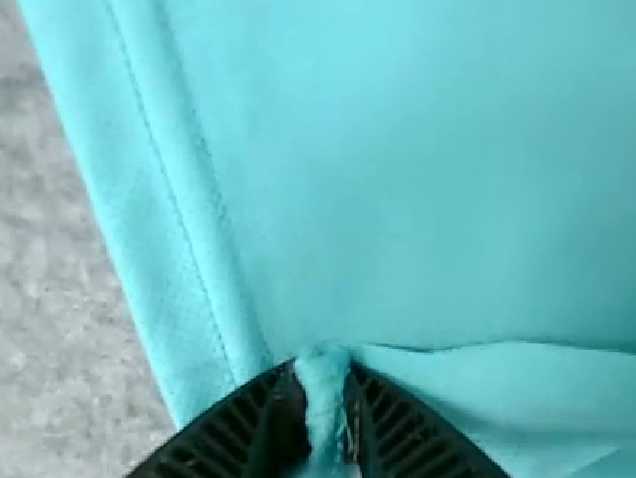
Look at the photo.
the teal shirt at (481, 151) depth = 0.117 m
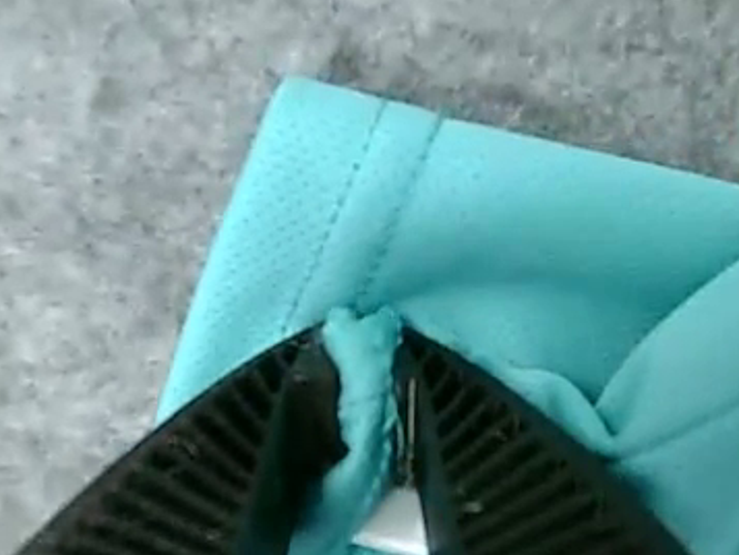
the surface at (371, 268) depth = 0.119 m
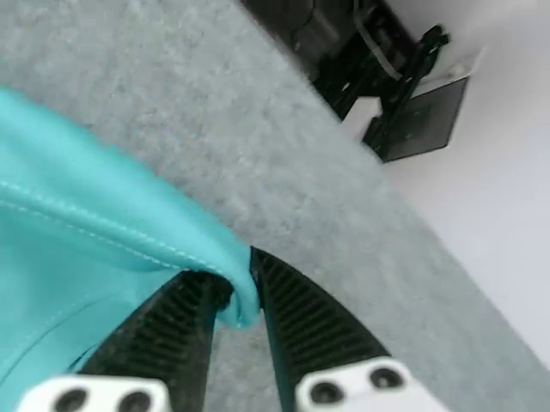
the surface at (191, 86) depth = 0.235 m
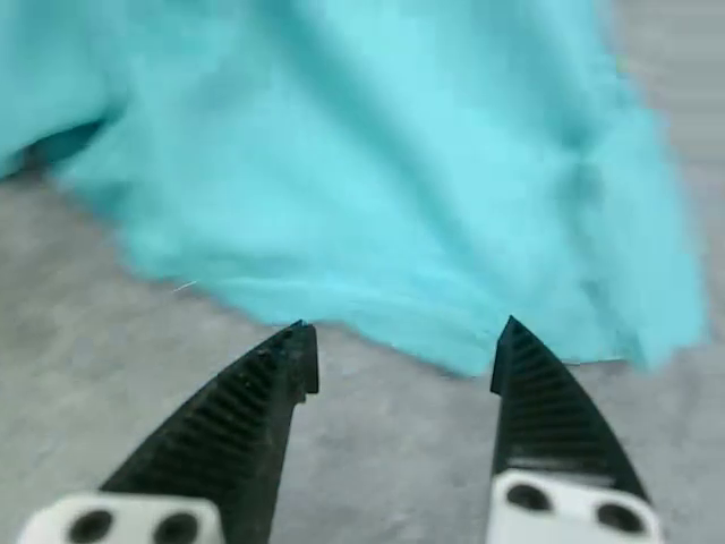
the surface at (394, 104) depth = 0.209 m
